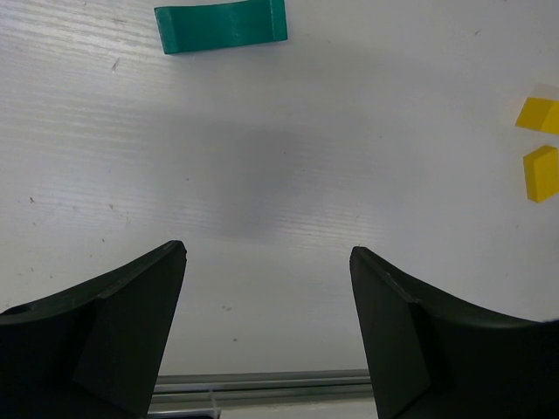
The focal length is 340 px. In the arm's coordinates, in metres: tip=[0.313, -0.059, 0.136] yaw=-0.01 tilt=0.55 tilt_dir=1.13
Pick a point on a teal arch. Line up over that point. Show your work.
Teal arch: at (220, 26)
Where the gripper would land: (232, 173)
Gap right in the picture ≈ -0.005 m
Gap up in the picture ≈ 0.098 m
Picture right, in the arm's axes = (cos(yaw), sin(yaw)) = (cos(-0.01), sin(-0.01)) = (1.000, -0.010)
Picture up, in the arm's axes = (-sin(yaw), cos(yaw)) = (0.010, 1.000)
Move = gap right × picture right + gap up × picture up = -0.005 × (1.000, -0.010) + 0.098 × (0.010, 1.000) = (-0.004, 0.098) m
Goal = tip + move = (0.313, -0.059) + (-0.004, 0.098) = (0.309, 0.039) m
Distance to move = √((-0.004)² + 0.098²) = 0.098 m
Lined up before the move (within 0.02 m)? 0.098 ≥ 0.02, so no
